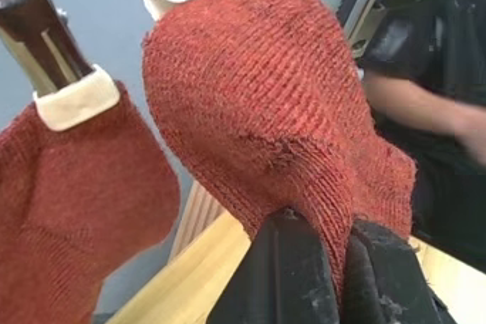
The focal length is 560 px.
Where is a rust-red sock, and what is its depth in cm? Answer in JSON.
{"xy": [255, 94], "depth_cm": 8.8}
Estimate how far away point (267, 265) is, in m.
0.074
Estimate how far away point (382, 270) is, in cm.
7.5
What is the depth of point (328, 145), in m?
0.087
